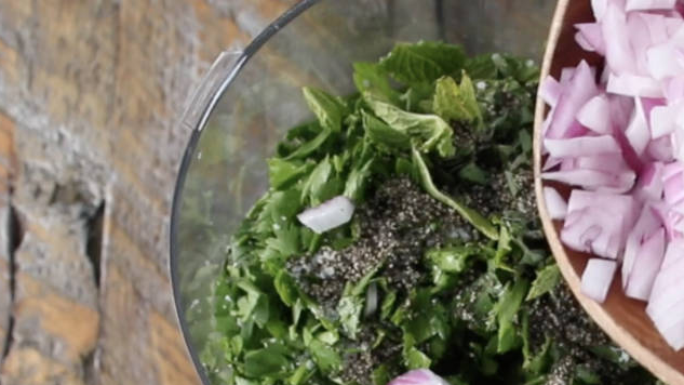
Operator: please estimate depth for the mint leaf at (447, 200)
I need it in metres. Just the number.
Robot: 0.527
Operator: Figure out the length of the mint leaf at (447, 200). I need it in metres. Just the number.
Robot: 0.037
